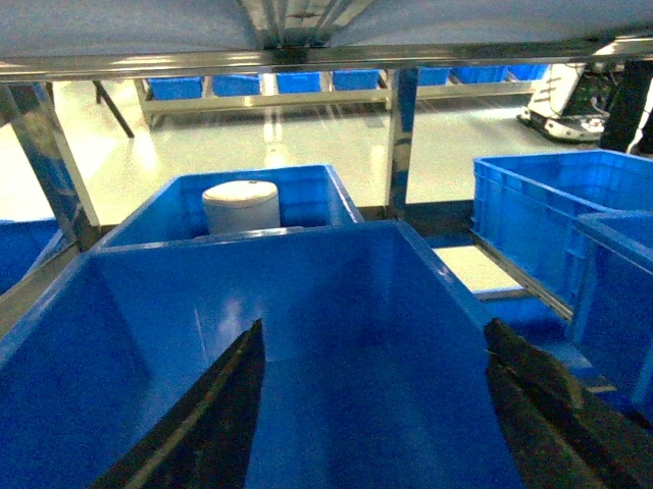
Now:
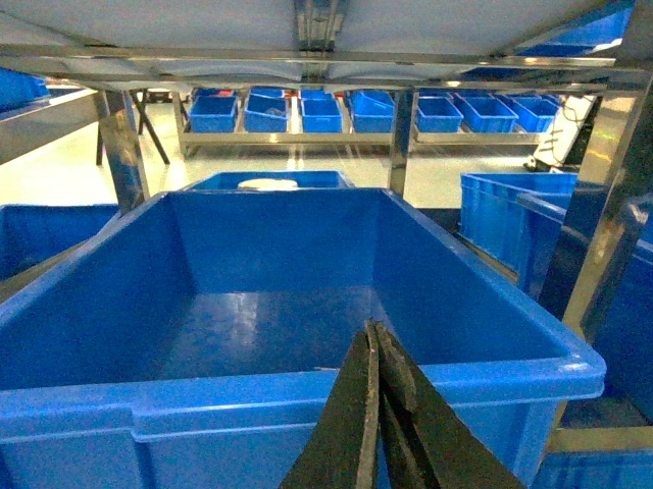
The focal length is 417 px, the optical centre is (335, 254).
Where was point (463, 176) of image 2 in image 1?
[477, 163]
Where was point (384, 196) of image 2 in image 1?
[399, 236]
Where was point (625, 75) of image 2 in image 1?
out of view
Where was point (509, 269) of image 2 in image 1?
[551, 295]
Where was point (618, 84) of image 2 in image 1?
out of view
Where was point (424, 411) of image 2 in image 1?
on the gripper
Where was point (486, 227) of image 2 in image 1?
[511, 231]
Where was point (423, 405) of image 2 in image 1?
on the gripper
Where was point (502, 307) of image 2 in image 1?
out of view
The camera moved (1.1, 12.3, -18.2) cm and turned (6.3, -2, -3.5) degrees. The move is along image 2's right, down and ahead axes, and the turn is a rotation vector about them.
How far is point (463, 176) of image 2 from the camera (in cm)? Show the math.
Same point in image 1: (477, 163)
Lens distortion: small
Corrected for the turn = (477, 163) rotated by (-6.3, 2, 3.5) degrees = (495, 218)
Shift in y = 218 - 176 = 42 px
Pixels from centre = 218 - 254 = -36 px
Depth = (focal length · move down - pixels from centre · move ahead) / shift = (417 · 12.3 - (-36) · (-18.2)) / 42 = (5129.1 - 655.2) / 42 = 4473.9 / 42 = 106.5 cm
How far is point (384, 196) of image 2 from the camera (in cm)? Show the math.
Same point in image 1: (399, 236)
Lens distortion: small
Corrected for the turn = (399, 236) rotated by (-6.3, 2, 3.5) degrees = (414, 286)
Shift in y = 286 - 196 = 90 px
Pixels from centre = 286 - 254 = 32 px
Depth = (focal length · move down - pixels from centre · move ahead) / shift = (417 · 12.3 - 32 · (-18.2)) / 90 = (5129.1 - (-582.4)) / 90 = 5711.5 / 90 = 63.5 cm
